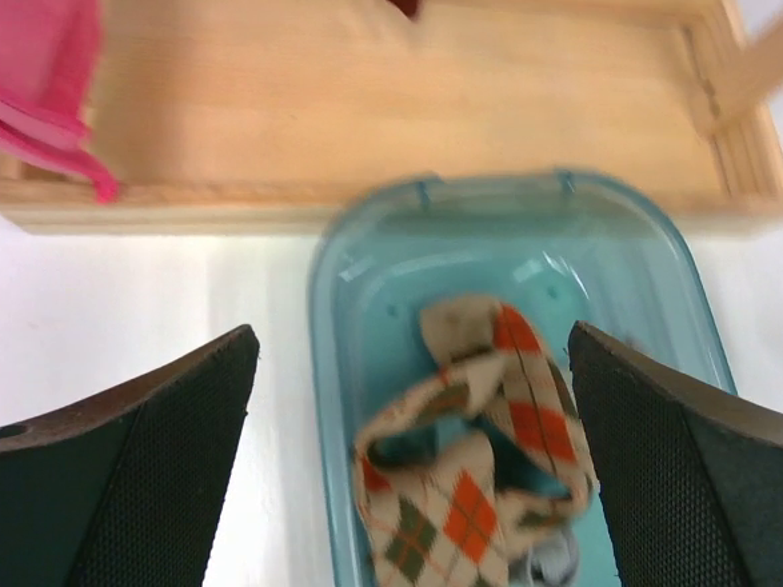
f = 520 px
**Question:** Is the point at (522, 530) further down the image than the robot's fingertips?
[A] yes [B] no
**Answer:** A

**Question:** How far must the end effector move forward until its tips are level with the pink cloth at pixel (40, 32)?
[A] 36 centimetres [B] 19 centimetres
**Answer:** B

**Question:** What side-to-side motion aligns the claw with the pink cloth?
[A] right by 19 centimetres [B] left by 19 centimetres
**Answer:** B

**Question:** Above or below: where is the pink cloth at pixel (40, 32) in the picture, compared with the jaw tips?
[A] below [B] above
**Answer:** B

